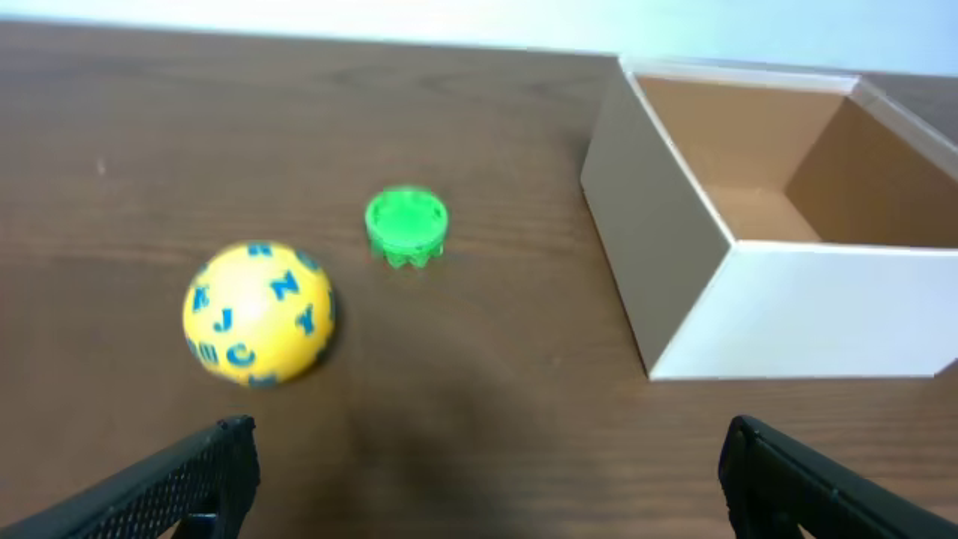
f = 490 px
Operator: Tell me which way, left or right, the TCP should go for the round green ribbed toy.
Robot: left
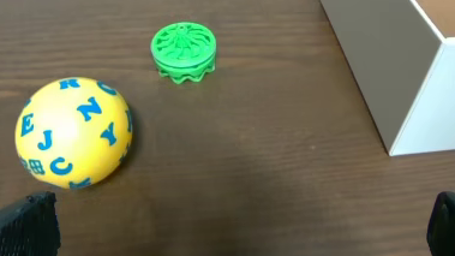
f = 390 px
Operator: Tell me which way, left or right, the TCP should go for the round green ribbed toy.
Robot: left
